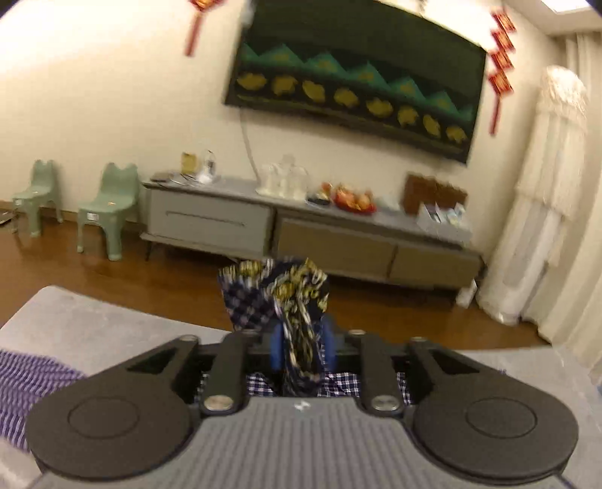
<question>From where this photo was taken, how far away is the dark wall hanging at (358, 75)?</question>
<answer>118.7 cm</answer>
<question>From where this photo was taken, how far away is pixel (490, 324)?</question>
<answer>139.1 cm</answer>
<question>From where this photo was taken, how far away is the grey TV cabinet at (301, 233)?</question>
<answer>124.7 cm</answer>
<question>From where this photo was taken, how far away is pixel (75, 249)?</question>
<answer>125.8 cm</answer>
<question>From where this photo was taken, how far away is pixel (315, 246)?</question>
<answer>127.3 cm</answer>
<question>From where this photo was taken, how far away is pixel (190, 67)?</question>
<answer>117.4 cm</answer>
